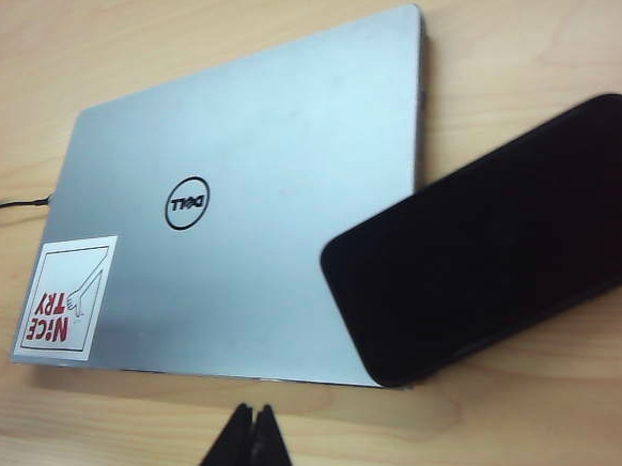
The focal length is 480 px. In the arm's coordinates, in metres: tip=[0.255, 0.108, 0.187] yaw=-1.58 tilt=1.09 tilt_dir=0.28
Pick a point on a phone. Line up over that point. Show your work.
Phone: at (494, 239)
Spot straight below the gripper: (453, 461)
Gap right in the image: about 0.036 m
Gap up in the image: about 0.090 m
Image right, in the arm's axes = (cos(yaw), sin(yaw)) = (cos(-1.58), sin(-1.58)) = (-0.009, -1.000)
Image up, in the arm's axes = (-sin(yaw), cos(yaw)) = (1.000, -0.009)
Move = gap right * image right + gap up * image up = 0.036 * (-0.009, -1.000) + 0.090 * (1.000, -0.009) = (0.090, -0.037) m
Goal = tip + move = (0.255, 0.108) + (0.090, -0.037) = (0.345, 0.071) m
Distance to move = sqrt(0.090^2 + (-0.037)^2) = 0.097 m
Lined up already (within 0.02 m)? 0.097 >= 0.02, so no
